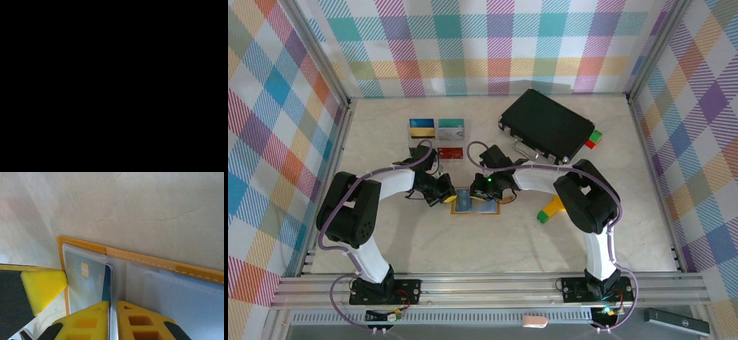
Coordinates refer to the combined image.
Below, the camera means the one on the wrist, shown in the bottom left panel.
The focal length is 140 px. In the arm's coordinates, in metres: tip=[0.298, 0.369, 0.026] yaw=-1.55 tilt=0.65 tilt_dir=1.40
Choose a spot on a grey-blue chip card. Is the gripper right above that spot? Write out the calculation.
Grey-blue chip card: pixel (85, 281)
Going straight down, the gripper lands at: (120, 301)
Offset right in the picture ≈ -0.034 m
Offset up in the picture ≈ 0.007 m
Picture right, in the arm's axes = (cos(yaw), sin(yaw)) = (cos(-1.55), sin(-1.55)) = (0.021, -1.000)
Picture up, in the arm's axes = (-sin(yaw), cos(yaw)) = (1.000, 0.021)
Move = offset right · picture right + offset up · picture up = -0.034 · (0.021, -1.000) + 0.007 · (1.000, 0.021) = (0.006, 0.034) m
New position = tip + move = (0.298, 0.369) + (0.006, 0.034) = (0.304, 0.403) m
Distance to move = √(0.006² + 0.034²) = 0.035 m
Lined up (within 0.02 m)? 0.035 ≥ 0.02, so no
